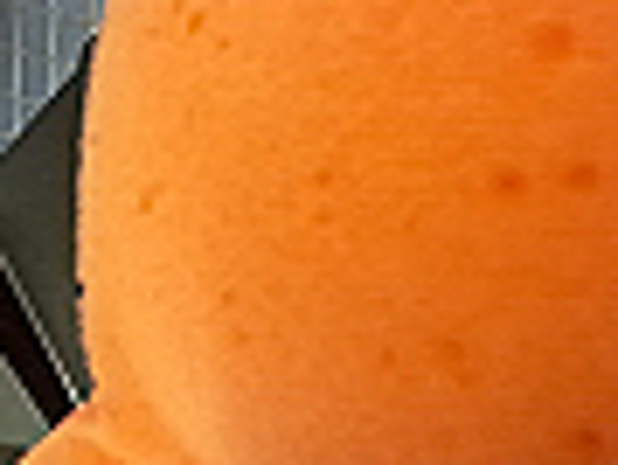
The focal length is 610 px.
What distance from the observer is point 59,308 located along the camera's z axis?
0.44m

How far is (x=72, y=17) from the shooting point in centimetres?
60.8

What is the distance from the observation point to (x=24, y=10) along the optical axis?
62.2 cm

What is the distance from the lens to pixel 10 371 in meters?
0.43

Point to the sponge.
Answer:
(461, 197)
